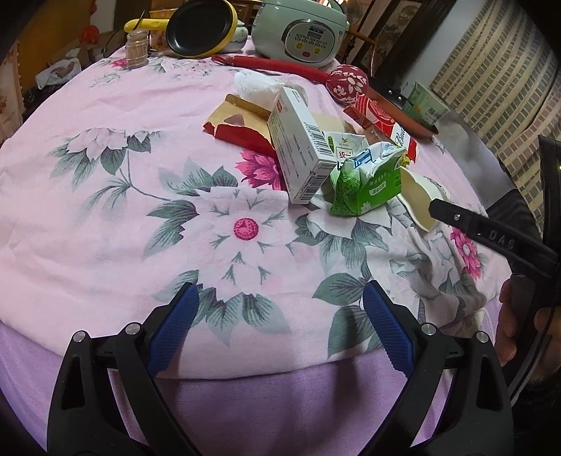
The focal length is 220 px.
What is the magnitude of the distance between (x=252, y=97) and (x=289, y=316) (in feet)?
0.675

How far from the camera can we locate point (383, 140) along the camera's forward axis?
0.761 ft

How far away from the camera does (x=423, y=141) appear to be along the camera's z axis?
1.365 feet

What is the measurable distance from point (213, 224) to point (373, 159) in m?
0.124

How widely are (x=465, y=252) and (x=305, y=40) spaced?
1.573 ft

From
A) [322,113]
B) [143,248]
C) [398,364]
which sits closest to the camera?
[398,364]

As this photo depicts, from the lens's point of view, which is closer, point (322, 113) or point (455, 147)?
point (322, 113)

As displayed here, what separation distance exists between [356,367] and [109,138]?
27.0cm

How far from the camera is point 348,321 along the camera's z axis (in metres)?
0.123

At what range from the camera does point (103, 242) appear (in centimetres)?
10.3

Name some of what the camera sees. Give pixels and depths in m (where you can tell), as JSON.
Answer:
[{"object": "crumpled green carton", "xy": [368, 182]}, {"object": "white box", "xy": [301, 147], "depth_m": 0.144}, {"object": "pink flowered cloth", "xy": [105, 210], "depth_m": 0.113}, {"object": "small jar", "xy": [135, 53]}]

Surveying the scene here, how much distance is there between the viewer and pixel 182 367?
3.33 inches

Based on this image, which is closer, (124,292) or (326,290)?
(124,292)

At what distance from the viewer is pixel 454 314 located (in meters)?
0.150

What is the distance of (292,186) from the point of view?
15.7 centimetres

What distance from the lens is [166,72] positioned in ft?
0.809

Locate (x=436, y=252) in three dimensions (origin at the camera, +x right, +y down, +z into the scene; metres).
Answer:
(0.177, 0.031, 0.198)

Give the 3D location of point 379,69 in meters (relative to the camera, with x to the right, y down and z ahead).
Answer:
(0.814, -1.278, 1.301)
